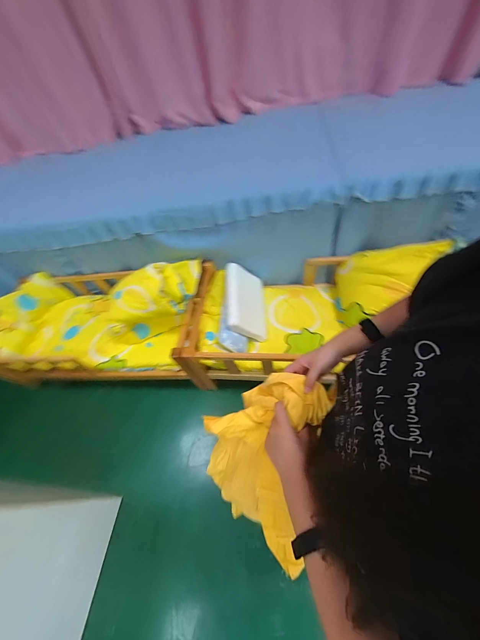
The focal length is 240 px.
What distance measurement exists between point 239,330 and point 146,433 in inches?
36.68

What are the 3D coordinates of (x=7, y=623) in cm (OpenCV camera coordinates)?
(-110.0, 143.5, 113.5)

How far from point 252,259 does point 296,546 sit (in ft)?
4.422

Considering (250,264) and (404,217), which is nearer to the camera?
(404,217)

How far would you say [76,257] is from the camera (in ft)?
5.021

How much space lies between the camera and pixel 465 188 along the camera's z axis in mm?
1036

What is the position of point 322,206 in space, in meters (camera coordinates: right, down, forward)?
(0.392, -0.539, 1.142)

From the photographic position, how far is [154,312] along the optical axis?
4.154 ft

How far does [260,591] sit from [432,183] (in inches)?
77.22

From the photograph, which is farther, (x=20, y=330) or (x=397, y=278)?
(x=20, y=330)

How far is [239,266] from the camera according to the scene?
1495mm

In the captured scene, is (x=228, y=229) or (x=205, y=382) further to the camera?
(x=205, y=382)

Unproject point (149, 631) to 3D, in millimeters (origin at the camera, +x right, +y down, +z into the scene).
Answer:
(-487, 1683, 1297)

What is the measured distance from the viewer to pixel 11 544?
1247mm

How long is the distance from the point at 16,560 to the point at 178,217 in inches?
77.58

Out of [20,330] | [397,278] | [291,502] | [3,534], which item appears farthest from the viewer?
[20,330]

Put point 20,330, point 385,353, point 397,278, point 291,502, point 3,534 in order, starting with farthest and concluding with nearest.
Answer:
point 20,330
point 3,534
point 397,278
point 291,502
point 385,353

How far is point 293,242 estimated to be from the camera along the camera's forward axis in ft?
4.494

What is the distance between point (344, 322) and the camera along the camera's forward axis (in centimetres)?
130.8

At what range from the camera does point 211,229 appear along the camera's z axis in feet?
4.238

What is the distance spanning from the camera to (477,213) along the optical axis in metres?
1.030

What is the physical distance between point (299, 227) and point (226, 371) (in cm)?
86.9

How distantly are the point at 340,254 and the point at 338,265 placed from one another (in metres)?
0.151
